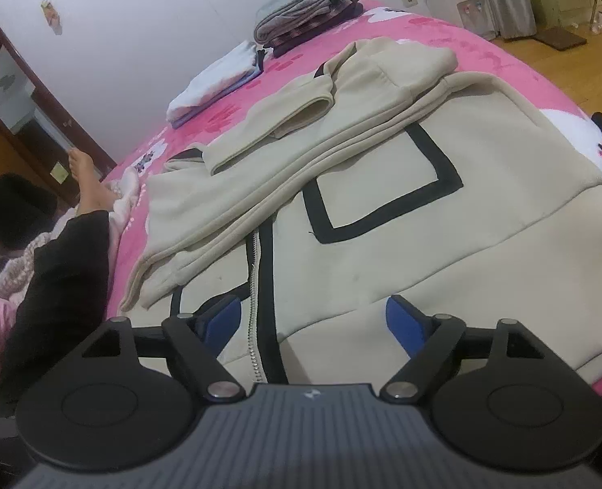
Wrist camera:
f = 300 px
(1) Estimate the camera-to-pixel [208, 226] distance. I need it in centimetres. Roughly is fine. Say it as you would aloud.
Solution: thirty centimetres
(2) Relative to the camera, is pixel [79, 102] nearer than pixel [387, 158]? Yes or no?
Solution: no
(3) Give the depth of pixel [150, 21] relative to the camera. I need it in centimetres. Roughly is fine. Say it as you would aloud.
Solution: one hundred twenty centimetres
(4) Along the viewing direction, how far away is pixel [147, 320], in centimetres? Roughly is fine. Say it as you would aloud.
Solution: twenty-nine centimetres
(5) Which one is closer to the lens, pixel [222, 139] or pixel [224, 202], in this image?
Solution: pixel [224, 202]
